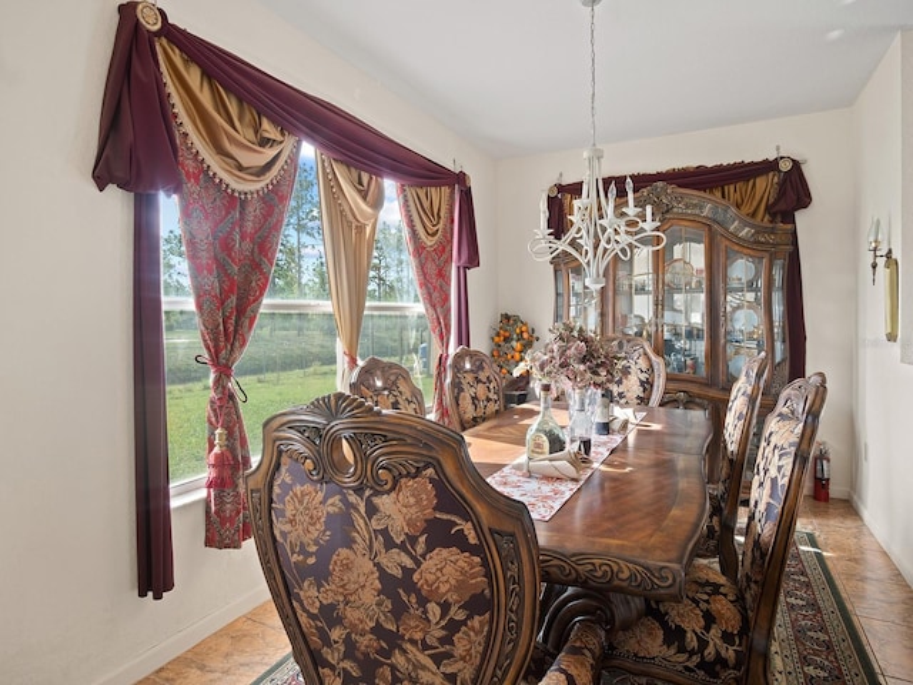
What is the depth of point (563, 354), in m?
2.055
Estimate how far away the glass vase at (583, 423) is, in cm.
220.5
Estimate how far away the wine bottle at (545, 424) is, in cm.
192.2
